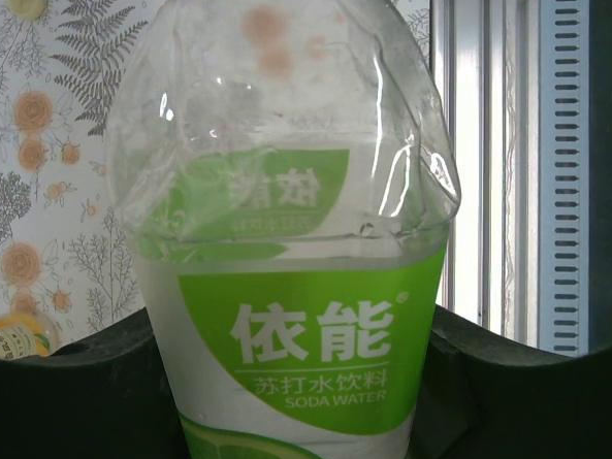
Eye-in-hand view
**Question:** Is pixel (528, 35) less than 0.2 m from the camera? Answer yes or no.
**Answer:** No.

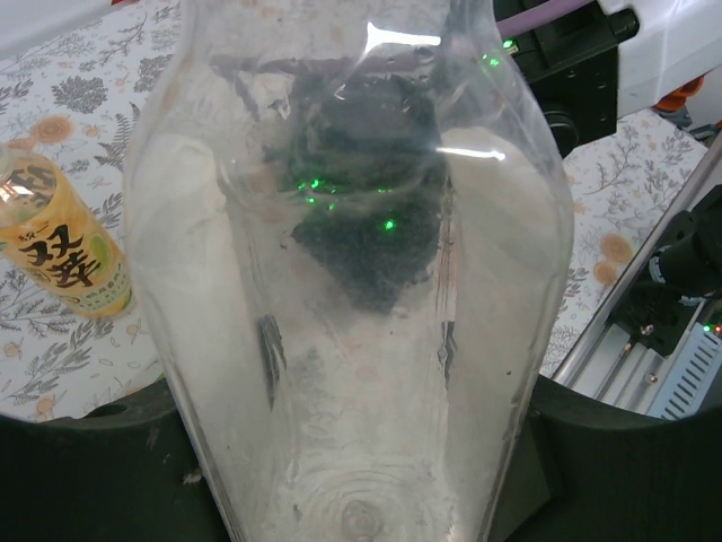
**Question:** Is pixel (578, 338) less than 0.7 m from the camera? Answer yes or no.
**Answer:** Yes.

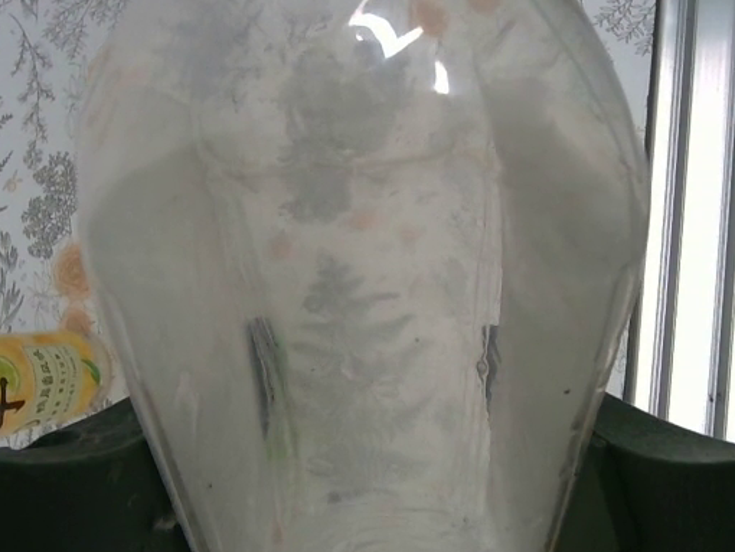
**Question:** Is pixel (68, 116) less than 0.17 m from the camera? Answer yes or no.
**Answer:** No.

